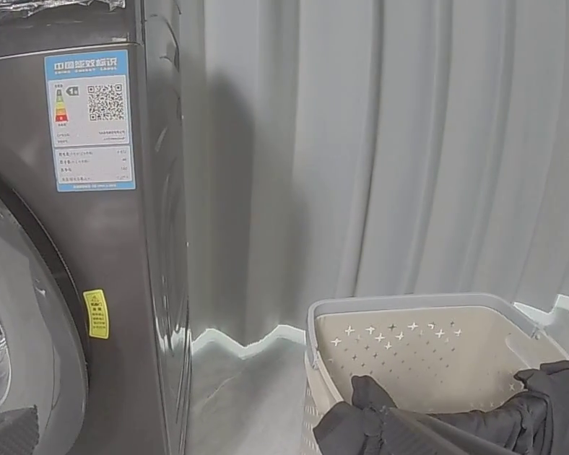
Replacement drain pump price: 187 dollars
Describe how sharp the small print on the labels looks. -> The small print is blurry and hard to read.
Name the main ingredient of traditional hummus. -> Chickpeas.
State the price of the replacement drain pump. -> The replacement drain pump costs 187 dollars.
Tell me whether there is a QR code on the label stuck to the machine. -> Yes, there is.
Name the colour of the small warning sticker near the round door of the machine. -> The small sticker is yellow.
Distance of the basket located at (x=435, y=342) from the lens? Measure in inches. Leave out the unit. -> 27
